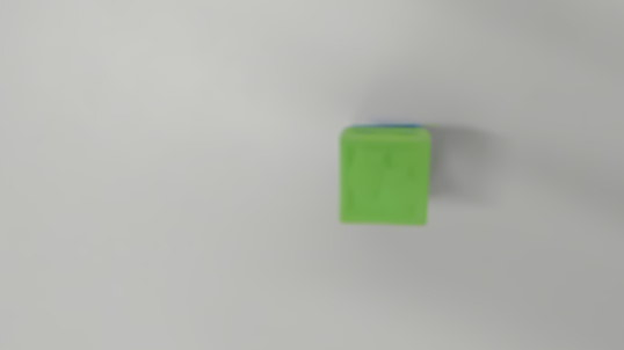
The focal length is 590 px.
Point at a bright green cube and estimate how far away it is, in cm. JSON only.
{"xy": [385, 160], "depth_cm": 35.3}
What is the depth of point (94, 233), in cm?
48.1
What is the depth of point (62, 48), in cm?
44.1
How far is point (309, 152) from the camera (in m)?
0.46
